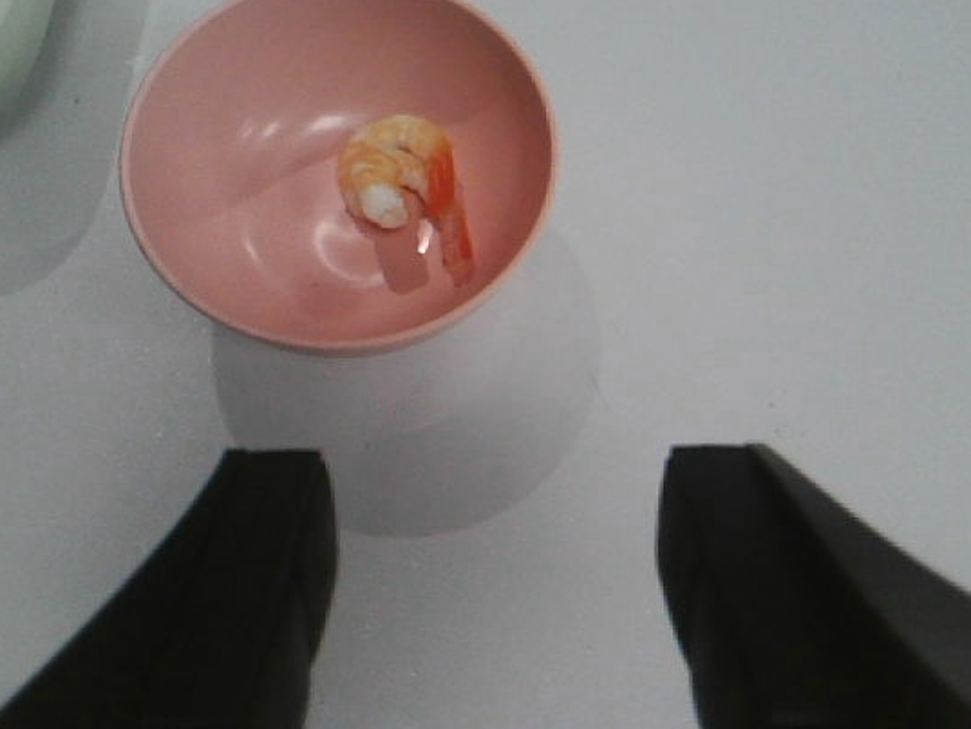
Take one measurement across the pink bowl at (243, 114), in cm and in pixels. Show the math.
True span: about 13.2 cm
Opposite edges: (122, 162), (556, 162)
Span in pixels = 556 - 122 = 434 px
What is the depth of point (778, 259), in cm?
33.6
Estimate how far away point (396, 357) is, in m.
0.315
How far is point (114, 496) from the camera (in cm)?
29.3
